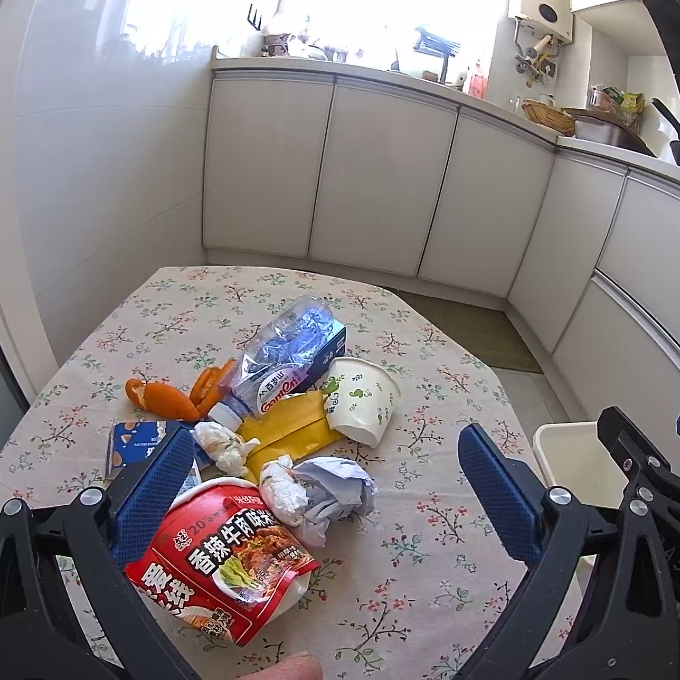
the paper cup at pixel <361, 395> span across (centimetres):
8
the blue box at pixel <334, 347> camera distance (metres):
0.41
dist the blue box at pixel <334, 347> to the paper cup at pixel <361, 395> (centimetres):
10
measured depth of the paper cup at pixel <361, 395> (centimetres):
32
